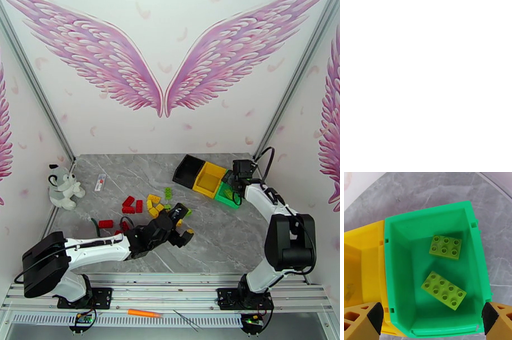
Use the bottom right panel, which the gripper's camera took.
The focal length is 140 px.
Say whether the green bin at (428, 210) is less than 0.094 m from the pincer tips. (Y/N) N
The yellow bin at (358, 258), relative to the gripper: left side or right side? left
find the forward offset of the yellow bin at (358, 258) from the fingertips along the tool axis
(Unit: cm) approximately 15.4 cm
